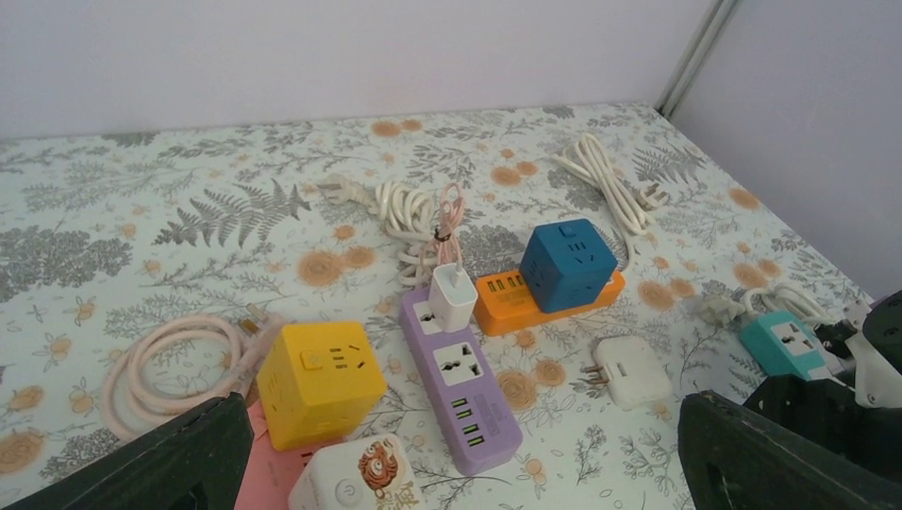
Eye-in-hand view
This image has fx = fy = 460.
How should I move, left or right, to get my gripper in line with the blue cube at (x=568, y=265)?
right
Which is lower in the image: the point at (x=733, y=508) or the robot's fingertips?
the point at (x=733, y=508)
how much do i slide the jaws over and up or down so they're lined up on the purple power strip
16 mm to the right; 193 mm down
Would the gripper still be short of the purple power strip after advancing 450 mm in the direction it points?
no
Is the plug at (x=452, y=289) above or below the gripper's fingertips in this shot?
above
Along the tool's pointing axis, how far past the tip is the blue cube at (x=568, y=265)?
280 mm
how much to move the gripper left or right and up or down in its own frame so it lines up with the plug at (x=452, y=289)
6 mm to the left; 114 mm down
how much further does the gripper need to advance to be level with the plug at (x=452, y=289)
257 mm
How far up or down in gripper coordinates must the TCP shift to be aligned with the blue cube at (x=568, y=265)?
102 mm down
